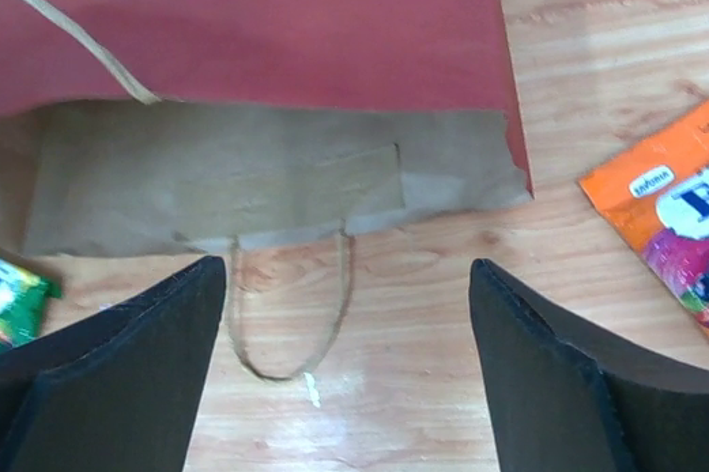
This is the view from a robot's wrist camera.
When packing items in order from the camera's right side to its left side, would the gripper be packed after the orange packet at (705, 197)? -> Yes.
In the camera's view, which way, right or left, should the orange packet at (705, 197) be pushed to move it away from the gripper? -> Right.
